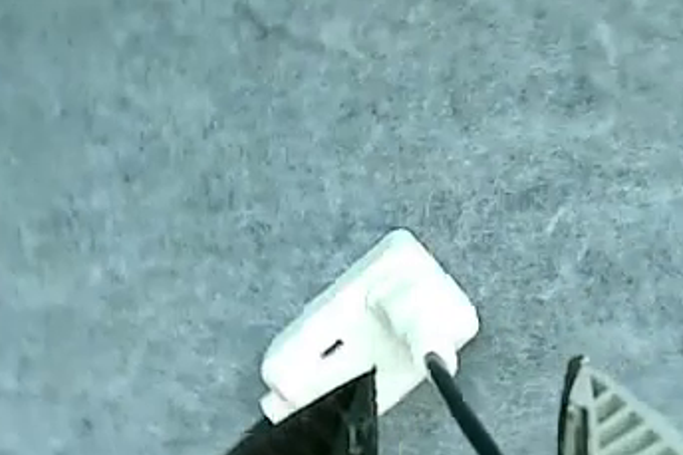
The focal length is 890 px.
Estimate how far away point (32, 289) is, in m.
0.222
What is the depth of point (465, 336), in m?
0.216
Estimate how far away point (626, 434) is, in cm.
11.3
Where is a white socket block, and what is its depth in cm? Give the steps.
Pixel: (372, 322)
Endpoints: (316, 298), (403, 396)
Size in pixels = √((403 − 316)² + (396 − 298)²) = 131 px
Physical size ≈ 3.2 cm
Distance from the camera = focal length × physical size ÷ size in pixels = 890 × 3.2 ÷ 131 = 21.7 cm
